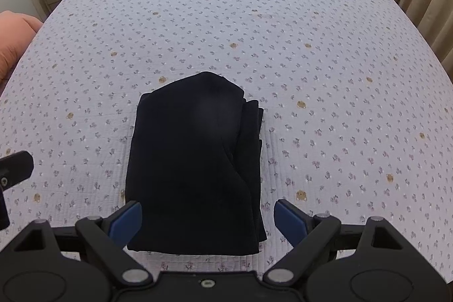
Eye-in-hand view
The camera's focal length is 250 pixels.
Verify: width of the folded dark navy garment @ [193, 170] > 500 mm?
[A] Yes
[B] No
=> [B] No
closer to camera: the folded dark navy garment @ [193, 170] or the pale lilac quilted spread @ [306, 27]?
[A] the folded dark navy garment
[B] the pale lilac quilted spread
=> [A] the folded dark navy garment
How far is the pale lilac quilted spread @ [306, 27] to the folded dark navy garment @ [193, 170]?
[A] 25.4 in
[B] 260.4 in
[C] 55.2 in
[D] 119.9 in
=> [A] 25.4 in
